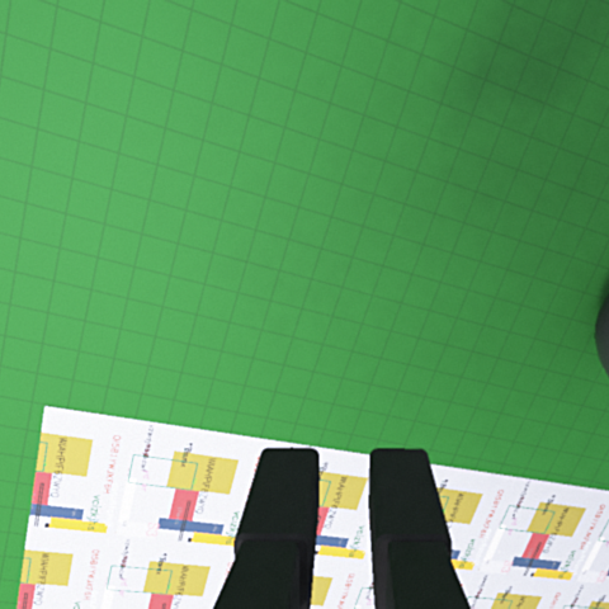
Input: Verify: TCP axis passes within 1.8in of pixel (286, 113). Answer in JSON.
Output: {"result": false}
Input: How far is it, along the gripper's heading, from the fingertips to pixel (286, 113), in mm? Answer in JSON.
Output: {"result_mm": 106}
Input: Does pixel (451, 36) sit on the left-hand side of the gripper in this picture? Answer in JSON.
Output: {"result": false}
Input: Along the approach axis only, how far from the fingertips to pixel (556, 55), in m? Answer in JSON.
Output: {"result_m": 0.117}
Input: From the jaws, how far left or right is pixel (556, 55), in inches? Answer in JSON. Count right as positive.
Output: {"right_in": 2.8}
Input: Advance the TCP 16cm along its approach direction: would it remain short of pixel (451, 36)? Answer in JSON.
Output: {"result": false}
